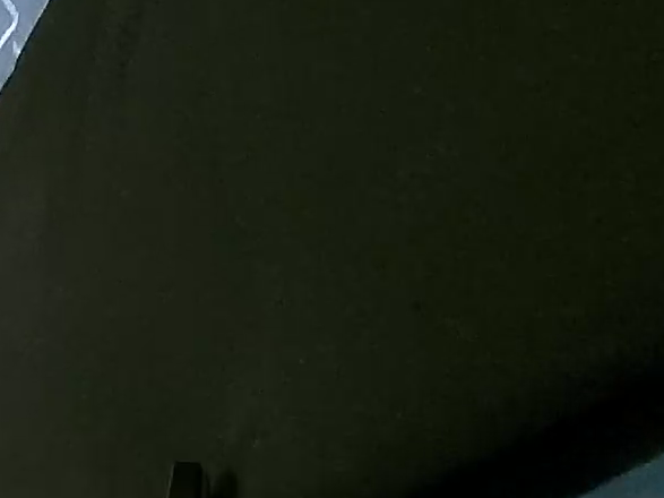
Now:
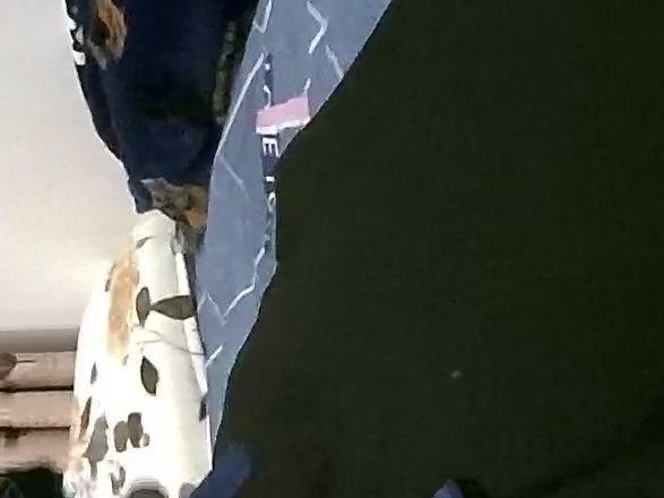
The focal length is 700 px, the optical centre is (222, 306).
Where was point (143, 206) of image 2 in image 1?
out of view
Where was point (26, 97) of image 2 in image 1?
out of view
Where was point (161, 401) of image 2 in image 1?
out of view
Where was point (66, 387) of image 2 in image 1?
out of view
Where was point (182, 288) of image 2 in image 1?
out of view
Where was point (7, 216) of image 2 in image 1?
out of view
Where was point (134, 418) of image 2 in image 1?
out of view
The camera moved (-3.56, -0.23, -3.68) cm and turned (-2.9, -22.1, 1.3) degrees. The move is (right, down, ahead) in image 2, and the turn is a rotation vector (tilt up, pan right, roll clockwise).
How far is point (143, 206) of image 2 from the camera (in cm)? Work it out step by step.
Match in image 1: out of view, so can't triangulate
Depth by eye: about 99.4 cm
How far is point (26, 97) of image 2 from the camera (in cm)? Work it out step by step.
Match in image 1: out of view, so can't triangulate
Depth by eye: about 84.2 cm
